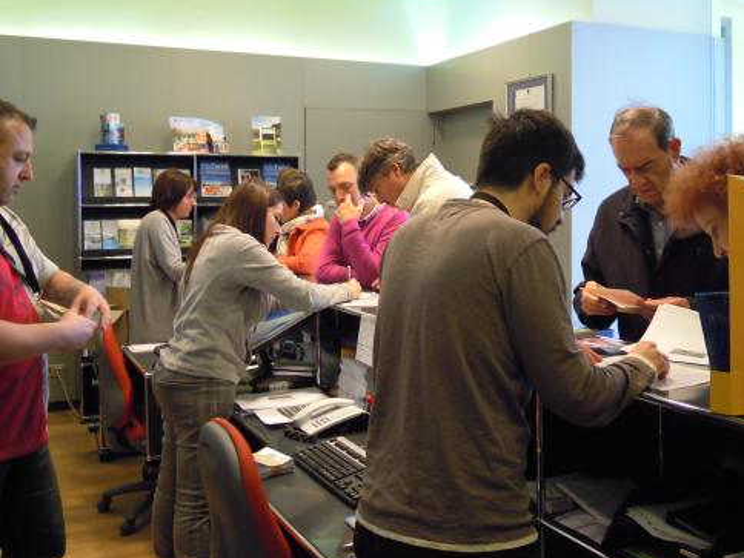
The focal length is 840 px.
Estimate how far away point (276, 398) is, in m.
2.832
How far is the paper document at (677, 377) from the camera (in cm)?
143.8
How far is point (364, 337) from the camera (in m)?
2.567
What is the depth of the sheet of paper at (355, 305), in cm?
271.3
